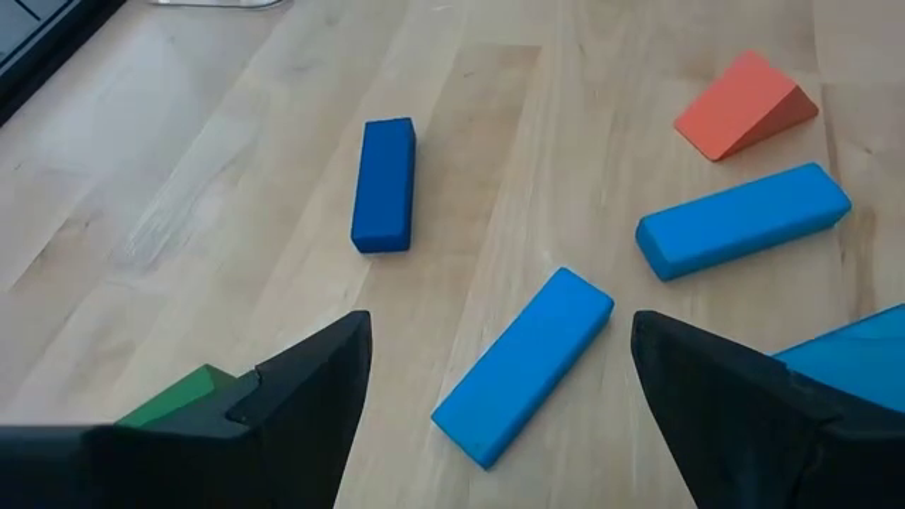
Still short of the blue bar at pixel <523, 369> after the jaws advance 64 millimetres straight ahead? No.
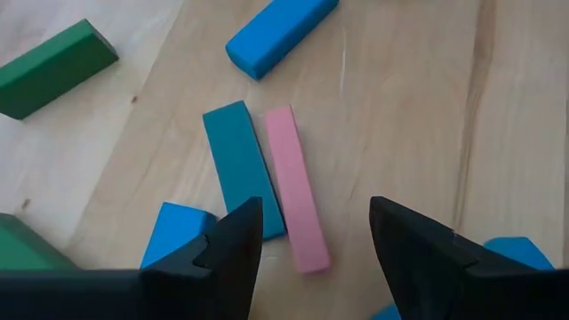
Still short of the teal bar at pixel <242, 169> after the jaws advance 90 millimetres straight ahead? No.
